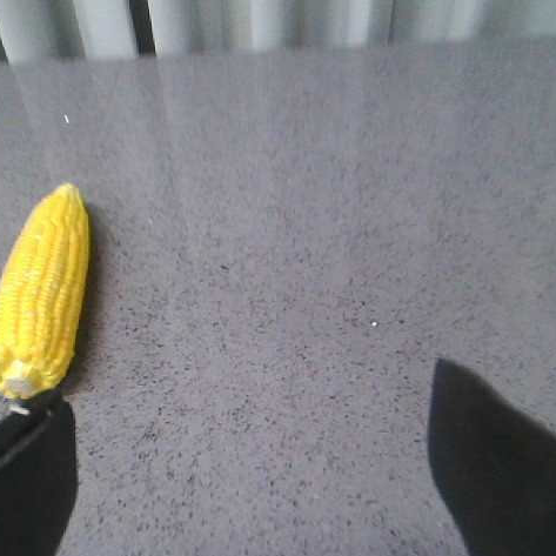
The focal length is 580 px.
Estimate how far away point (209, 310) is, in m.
0.383
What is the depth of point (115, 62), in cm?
66.1
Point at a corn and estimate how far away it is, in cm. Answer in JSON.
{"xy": [27, 340], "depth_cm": 31.2}
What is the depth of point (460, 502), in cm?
10.4
